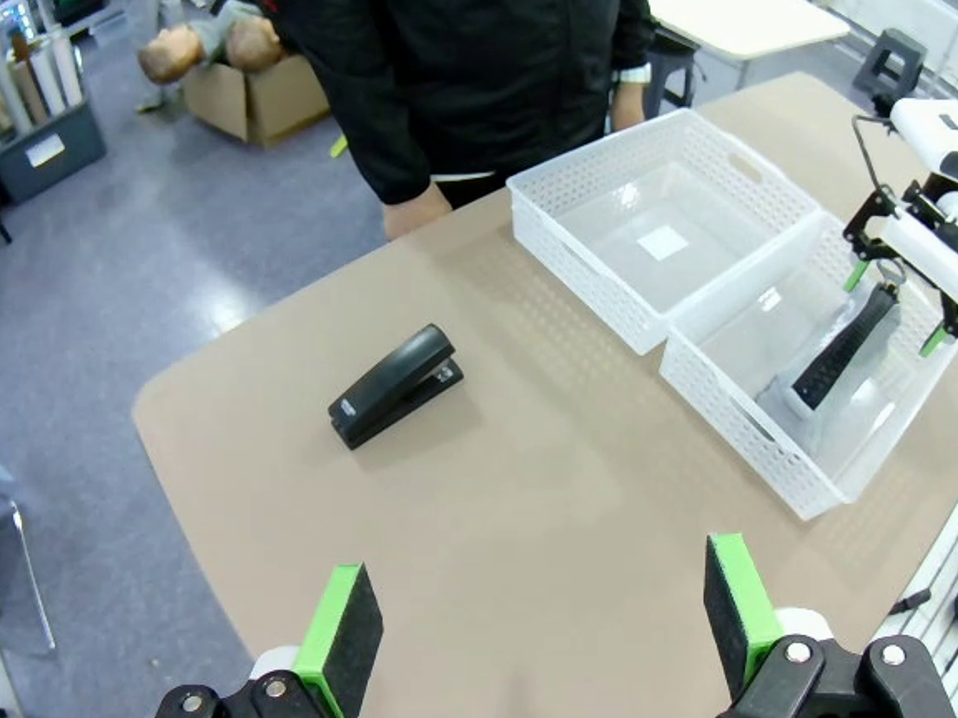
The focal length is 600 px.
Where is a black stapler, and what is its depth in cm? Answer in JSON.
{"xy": [418, 371], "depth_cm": 47.8}
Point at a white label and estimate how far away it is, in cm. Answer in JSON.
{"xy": [49, 147], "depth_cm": 191.0}
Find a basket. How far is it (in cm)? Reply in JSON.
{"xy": [651, 210], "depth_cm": 66.3}
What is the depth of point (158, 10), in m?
1.894
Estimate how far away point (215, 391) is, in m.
0.516
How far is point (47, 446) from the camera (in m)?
1.425
